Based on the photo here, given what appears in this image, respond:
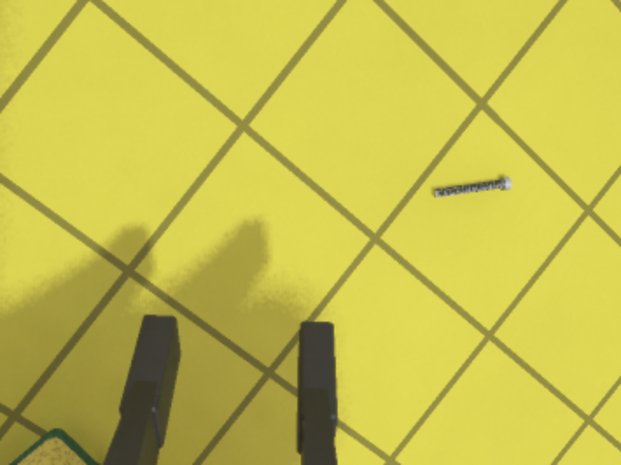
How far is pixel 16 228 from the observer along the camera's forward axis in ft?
0.591

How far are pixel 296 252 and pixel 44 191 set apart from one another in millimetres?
77

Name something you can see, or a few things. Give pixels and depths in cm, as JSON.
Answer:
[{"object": "bolt", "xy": [474, 187], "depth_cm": 21.3}]

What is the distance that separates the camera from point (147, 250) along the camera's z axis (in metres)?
0.191

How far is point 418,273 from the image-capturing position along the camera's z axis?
21.5 cm

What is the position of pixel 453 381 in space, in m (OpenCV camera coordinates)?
(0.050, 0.052, 0.224)

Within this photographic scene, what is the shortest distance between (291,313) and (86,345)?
64mm

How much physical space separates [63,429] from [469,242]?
0.474 feet

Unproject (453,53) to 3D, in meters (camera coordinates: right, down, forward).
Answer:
(0.045, -0.057, 0.209)

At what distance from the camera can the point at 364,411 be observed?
21.6 cm

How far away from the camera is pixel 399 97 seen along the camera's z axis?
0.206 meters

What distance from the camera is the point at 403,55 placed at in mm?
205

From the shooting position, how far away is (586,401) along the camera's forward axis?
23.9cm

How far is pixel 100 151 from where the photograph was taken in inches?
7.25
